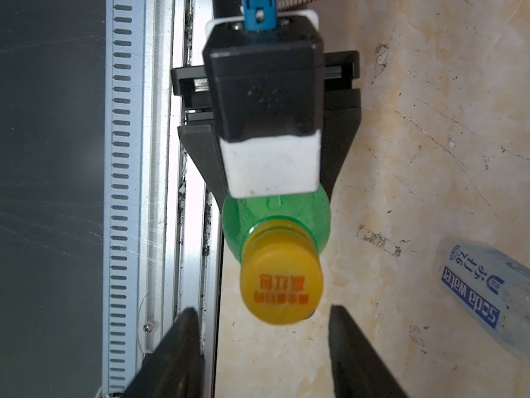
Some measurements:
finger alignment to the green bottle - 0 cm to the right; 2 cm up
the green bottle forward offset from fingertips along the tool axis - 2 cm
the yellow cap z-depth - 10 cm
